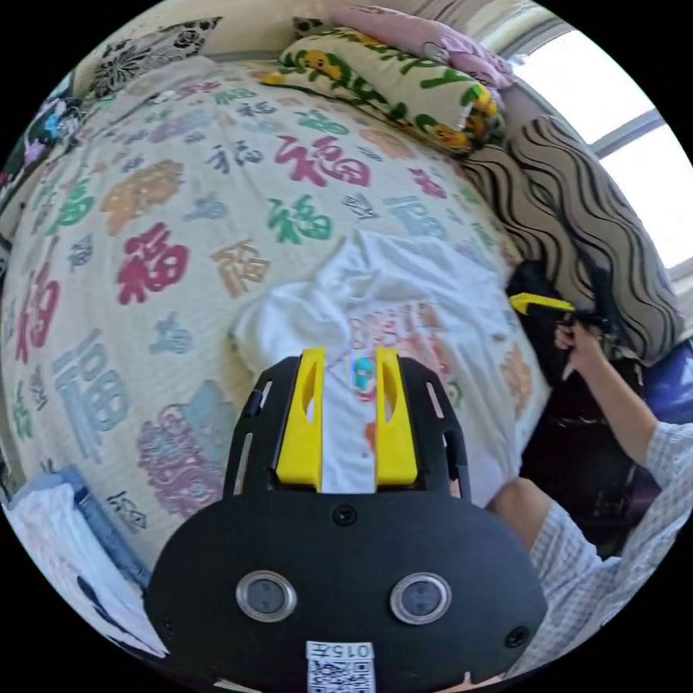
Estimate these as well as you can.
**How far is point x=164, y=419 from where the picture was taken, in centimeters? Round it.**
About 21 cm.

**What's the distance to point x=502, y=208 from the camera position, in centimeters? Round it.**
About 62 cm.

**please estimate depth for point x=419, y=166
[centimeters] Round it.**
About 52 cm.

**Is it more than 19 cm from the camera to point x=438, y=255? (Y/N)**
Y.

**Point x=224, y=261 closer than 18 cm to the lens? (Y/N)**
N.

